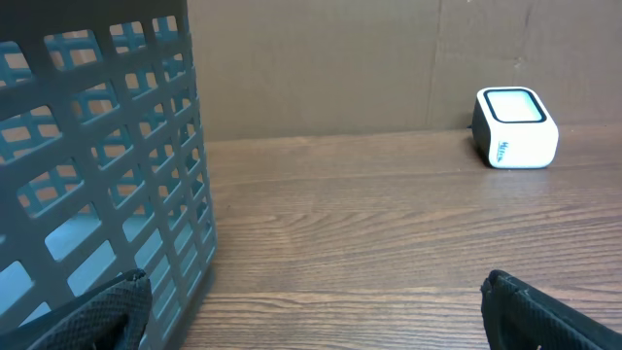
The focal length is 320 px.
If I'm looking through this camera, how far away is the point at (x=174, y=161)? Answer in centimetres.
It's roughly 22.3 cm from the lens.
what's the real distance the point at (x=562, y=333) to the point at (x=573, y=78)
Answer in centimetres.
~67.1 cm
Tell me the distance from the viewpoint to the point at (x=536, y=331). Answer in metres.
Roughly 0.066 m.
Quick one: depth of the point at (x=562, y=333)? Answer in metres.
Close to 0.061 m.
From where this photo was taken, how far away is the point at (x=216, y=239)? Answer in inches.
About 11.7 in.
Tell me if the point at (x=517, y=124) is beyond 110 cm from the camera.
No.
